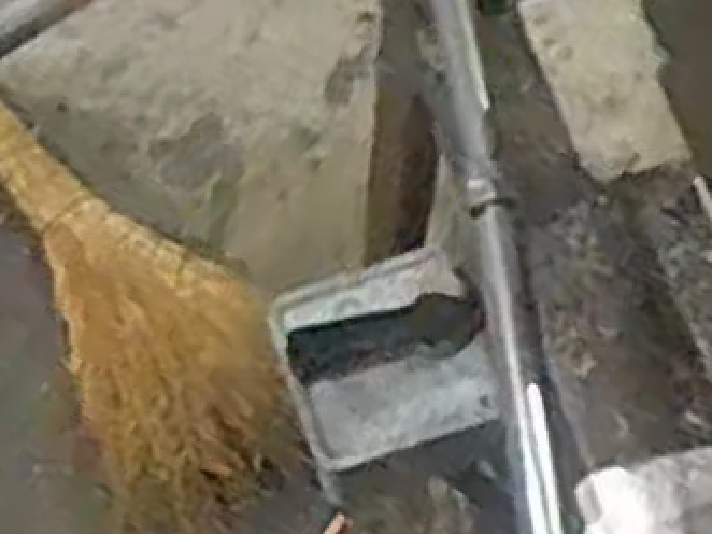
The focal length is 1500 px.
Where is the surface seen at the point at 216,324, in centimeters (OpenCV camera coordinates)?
(-12.8, 5.2, 137.1)

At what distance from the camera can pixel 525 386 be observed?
48.8cm

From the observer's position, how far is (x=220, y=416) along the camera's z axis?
1358mm

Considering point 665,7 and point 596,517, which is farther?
point 596,517

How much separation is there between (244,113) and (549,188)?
2.823 feet

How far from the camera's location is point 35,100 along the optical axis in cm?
151.9

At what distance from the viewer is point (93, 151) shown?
4.994 ft

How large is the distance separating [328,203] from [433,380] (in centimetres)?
76.7

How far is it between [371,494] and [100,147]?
1.509ft

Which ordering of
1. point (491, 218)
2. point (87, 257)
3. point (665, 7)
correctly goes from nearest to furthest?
point (491, 218)
point (665, 7)
point (87, 257)

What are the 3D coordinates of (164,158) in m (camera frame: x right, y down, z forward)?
(-0.195, -0.111, 1.520)

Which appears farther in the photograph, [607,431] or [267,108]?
[267,108]

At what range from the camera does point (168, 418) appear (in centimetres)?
136.0

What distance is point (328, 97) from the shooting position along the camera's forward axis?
1.479 meters

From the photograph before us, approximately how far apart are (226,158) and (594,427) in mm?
899

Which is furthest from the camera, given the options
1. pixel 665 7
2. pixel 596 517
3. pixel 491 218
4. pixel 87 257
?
pixel 87 257

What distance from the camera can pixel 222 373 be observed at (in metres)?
1.363

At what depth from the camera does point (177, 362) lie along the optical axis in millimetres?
1366

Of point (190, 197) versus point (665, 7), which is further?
point (190, 197)

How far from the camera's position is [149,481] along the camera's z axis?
1.354 metres

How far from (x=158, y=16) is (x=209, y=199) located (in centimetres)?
19.4

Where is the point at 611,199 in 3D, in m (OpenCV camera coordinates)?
(0.116, -0.031, 0.684)

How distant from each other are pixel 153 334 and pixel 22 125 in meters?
0.241
